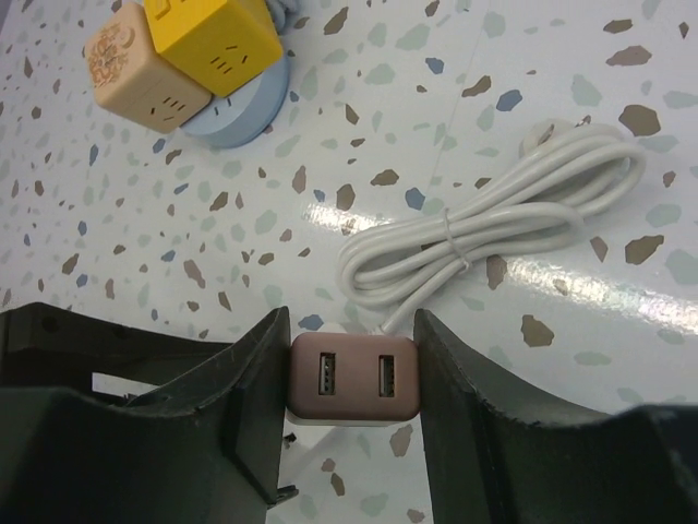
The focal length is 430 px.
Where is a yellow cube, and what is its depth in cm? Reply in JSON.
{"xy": [221, 43], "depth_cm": 26.8}
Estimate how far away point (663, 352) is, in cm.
21.1
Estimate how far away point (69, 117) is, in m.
0.44
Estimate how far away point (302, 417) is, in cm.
12.3
